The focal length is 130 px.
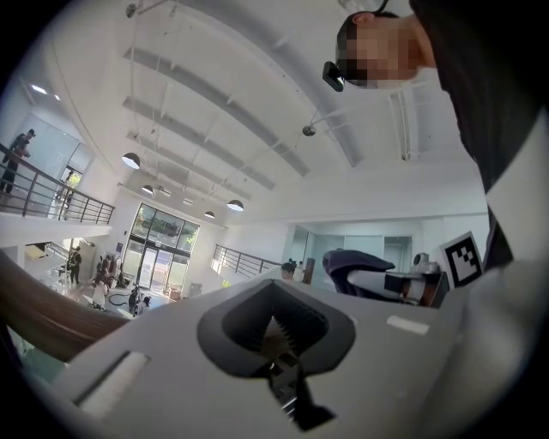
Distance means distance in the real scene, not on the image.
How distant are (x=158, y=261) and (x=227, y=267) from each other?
389.4cm

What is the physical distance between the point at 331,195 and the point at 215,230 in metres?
6.392

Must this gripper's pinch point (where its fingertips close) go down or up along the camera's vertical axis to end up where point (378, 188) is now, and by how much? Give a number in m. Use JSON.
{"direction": "up", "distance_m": 0.667}

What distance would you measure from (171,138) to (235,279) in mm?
5196

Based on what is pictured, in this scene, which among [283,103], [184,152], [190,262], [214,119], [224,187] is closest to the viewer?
[283,103]

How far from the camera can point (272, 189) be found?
4673 millimetres

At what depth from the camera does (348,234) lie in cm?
379.4

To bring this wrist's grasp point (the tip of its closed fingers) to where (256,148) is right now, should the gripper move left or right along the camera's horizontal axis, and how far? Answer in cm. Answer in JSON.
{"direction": "left", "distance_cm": 45.1}

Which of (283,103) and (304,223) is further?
(304,223)

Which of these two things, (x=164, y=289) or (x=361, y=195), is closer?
(x=361, y=195)

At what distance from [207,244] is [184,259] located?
1.468 metres

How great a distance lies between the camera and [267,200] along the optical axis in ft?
15.415

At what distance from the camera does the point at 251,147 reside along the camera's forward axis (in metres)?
3.179

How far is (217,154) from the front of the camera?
334.1 cm

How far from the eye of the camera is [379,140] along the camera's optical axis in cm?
189.4

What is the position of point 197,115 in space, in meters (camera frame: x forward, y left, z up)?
(2.301, 1.788, 2.450)

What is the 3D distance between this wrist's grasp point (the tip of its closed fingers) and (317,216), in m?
3.077

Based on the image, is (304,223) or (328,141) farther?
(304,223)

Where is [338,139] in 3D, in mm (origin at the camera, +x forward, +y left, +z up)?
(2103, -1243, 1533)

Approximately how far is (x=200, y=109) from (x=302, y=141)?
2464 millimetres

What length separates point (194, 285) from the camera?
601.1cm

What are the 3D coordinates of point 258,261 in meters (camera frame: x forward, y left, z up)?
(4.118, 0.493, -1.390)

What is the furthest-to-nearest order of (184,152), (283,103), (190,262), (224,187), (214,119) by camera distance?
(190,262)
(224,187)
(184,152)
(214,119)
(283,103)

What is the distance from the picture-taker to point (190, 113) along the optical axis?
2241mm

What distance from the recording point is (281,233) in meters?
3.882

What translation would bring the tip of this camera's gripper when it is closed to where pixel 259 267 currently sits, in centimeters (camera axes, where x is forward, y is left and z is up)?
(388.3, 46.2, -149.8)

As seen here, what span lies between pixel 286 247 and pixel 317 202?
5.130 feet
